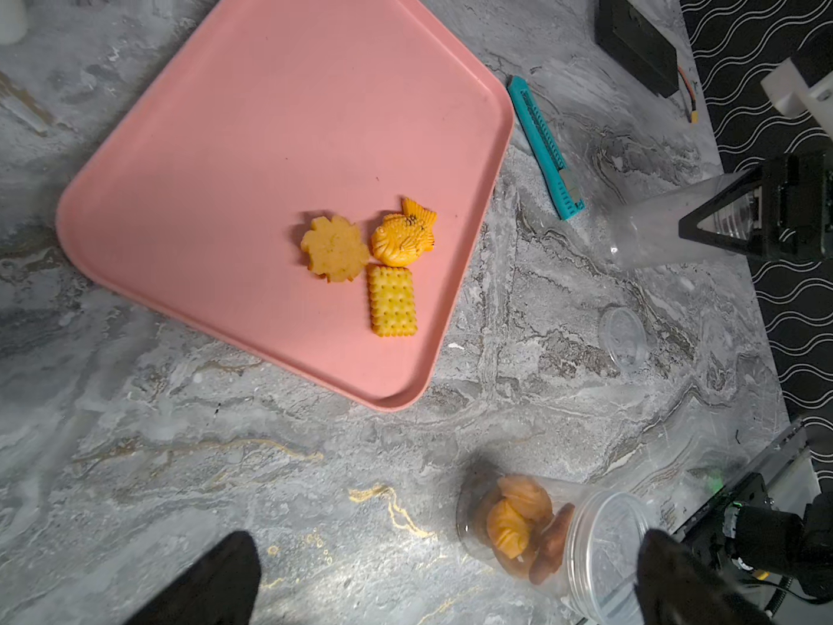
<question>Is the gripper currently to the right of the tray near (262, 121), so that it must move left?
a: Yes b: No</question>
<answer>a</answer>
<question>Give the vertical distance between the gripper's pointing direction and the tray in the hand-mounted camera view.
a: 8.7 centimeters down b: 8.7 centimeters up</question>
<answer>b</answer>
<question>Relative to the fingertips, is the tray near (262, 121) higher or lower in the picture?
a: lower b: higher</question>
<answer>b</answer>
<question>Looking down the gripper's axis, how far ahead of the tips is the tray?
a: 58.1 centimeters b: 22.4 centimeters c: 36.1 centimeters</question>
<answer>b</answer>
